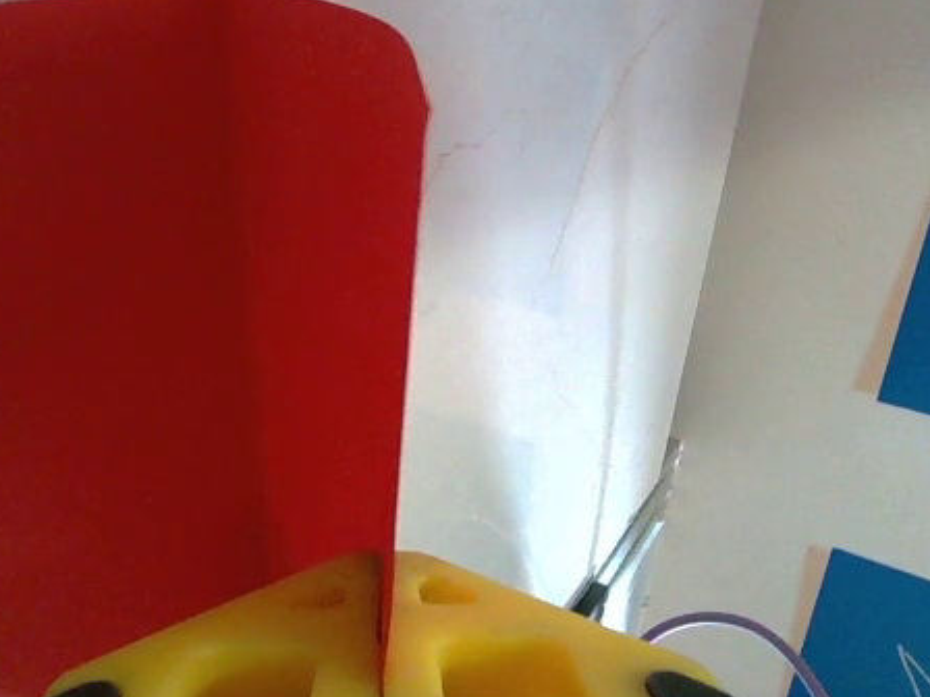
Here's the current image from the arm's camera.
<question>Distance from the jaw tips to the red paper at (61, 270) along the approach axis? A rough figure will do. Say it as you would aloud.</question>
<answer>Three centimetres</answer>
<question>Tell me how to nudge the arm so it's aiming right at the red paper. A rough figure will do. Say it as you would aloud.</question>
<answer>Four centimetres left, three centimetres up</answer>
